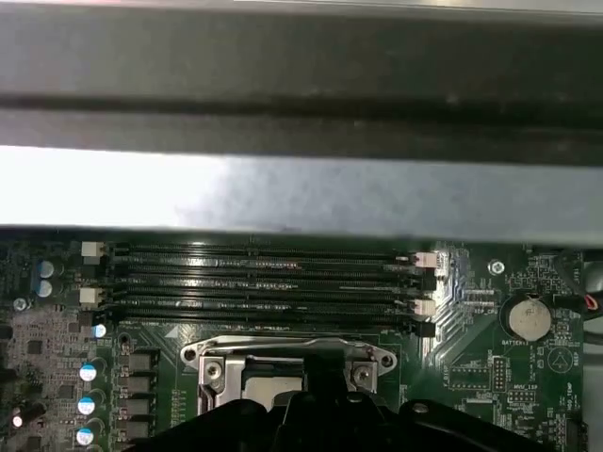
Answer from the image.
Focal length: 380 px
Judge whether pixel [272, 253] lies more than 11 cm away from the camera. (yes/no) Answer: Yes.
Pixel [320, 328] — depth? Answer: 17.7 cm.
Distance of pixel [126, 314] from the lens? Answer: 17.6 cm.
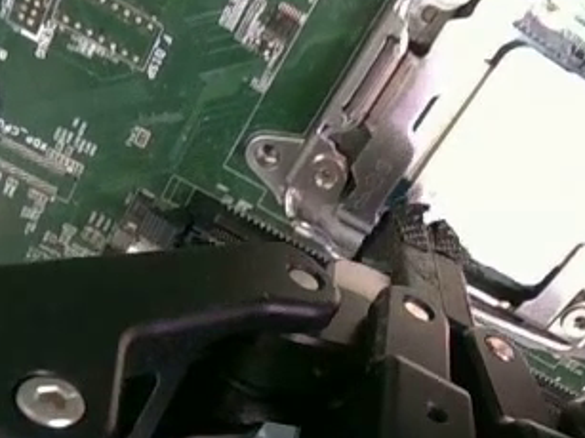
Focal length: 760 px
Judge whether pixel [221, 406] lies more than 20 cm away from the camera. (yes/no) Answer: No.
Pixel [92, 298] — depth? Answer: 8.7 cm.
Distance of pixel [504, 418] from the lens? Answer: 10.0 cm.
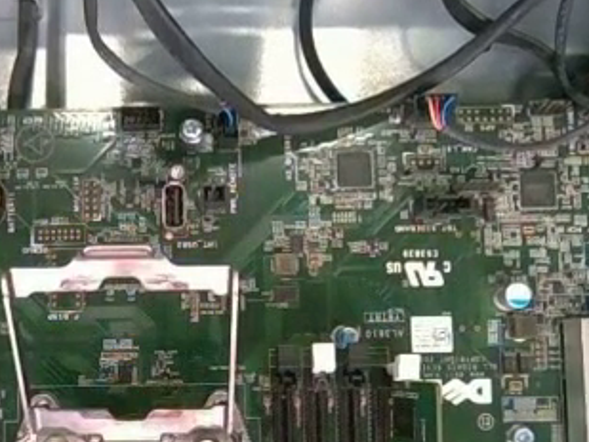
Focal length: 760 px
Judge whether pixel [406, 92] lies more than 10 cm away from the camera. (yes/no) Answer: Yes.
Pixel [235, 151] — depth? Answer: 24.6 cm.
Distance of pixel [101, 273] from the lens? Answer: 22.9 cm.
